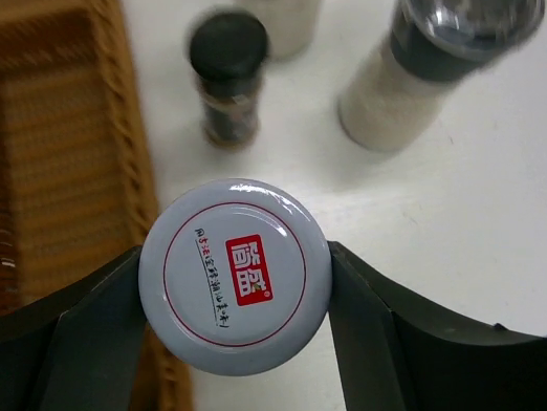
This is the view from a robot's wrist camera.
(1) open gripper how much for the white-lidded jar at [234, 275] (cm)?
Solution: 6.0 centimetres.
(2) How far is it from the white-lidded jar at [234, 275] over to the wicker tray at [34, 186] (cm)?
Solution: 21.2 centimetres.
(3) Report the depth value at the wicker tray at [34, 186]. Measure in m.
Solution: 0.281 metres.
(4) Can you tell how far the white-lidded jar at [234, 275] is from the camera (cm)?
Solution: 12.9 centimetres.
